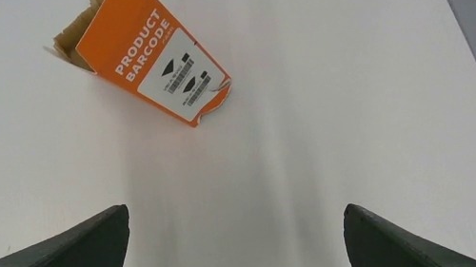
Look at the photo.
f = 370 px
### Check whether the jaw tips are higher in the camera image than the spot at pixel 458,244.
Yes.

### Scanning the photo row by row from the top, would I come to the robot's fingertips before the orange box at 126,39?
No.

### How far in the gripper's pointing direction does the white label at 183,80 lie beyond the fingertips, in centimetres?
About 13 centimetres.

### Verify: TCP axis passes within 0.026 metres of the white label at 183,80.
No.

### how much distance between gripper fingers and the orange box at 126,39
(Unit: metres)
About 0.11 metres.

